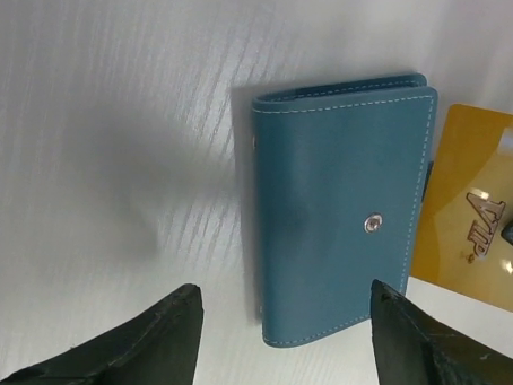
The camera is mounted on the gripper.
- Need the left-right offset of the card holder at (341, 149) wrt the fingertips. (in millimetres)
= right by 20
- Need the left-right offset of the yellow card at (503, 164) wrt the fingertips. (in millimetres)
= right by 86
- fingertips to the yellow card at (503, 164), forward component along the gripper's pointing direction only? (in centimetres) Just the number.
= 5
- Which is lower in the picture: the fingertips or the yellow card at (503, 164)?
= the fingertips
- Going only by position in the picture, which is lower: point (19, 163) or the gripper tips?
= the gripper tips
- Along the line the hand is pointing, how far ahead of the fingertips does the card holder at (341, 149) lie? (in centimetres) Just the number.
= 4
